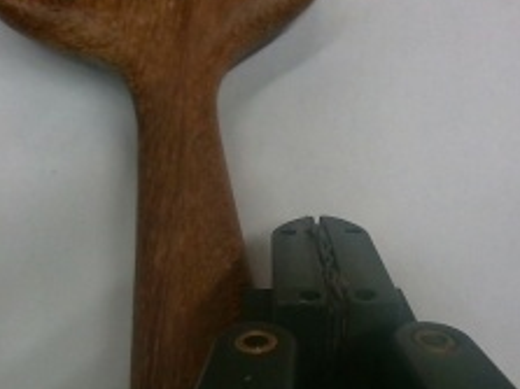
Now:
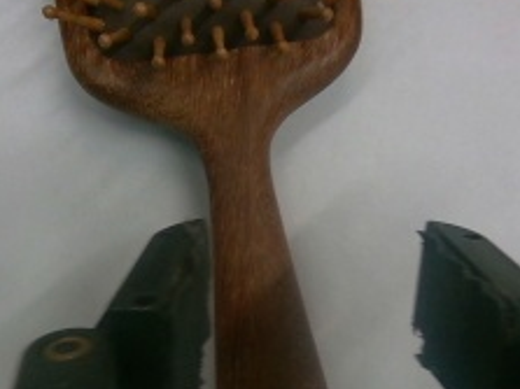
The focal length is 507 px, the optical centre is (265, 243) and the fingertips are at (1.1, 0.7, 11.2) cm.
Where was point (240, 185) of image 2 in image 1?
[173, 122]
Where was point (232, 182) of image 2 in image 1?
[163, 119]
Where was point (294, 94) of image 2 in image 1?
[248, 22]
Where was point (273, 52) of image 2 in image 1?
out of view
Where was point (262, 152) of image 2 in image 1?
[204, 87]
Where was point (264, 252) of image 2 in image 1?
[199, 204]
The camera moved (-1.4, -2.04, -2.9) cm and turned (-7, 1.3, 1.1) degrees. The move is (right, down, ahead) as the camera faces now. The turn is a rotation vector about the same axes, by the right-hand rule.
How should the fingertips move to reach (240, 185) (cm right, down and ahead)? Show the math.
In image 1: (173, 122)
Lens distortion: small
With the camera's turn undone = (173, 122) rotated by (7, -1.3, -1.1) degrees = (154, 56)
Parallax in y = 56 − 185 = -129 px
Pixels from centre = 56 − 243 = -187 px
Depth = (focal length × move down − pixels from centre × move ahead) ÷ parallax = (507 × (-2.04) − (-187) × (-2.9)) ÷ (-129) = (-1034.28 − 542.3) ÷ (-129) = -1576.58 ÷ (-129) = 12.2 cm
Right of the camera = (x − centre x) × depth ÷ focal length = (240 − 265) × 12.2 ÷ 507 = -0.6 cm
Down from the camera = (y − centre y) × depth ÷ focal length = (185 − 243) × 12.2 ÷ 507 = -1.4 cm
Offset = (right, down, depth) − fingertips = (-0.6, -1.4, 12.2) − (1.1, 0.7, 11.2) = (-1.7, -2.1, 1.0) cm
Would closing now pinch that exact spot? no
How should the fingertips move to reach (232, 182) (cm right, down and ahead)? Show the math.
In image 1: (163, 119)
Lens distortion: small
With the camera's turn undone = (163, 119) rotated by (7, -1.3, -1.1) degrees = (144, 52)
Parallax in y = 52 − 182 = -130 px
Pixels from centre = 52 − 243 = -191 px
Depth = (focal length × move down − pixels from centre × move ahead) ÷ parallax = (507 × (-2.04) − (-191) × (-2.9)) ÷ (-130) = (-1034.28 − 553.9) ÷ (-130) = -1588.18 ÷ (-130) = 12.2 cm
Right of the camera = (x − centre x) × depth ÷ focal length = (232 − 265) × 12.2 ÷ 507 = -0.8 cm
Down from the camera = (y − centre y) × depth ÷ focal length = (182 − 243) × 12.2 ÷ 507 = -1.5 cm
Offset = (right, down, depth) − fingertips = (-0.8, -1.5, 12.2) − (1.1, 0.7, 11.2) = (-1.9, -2.2, 1.0) cm
Would closing now pinch that exact spot? no
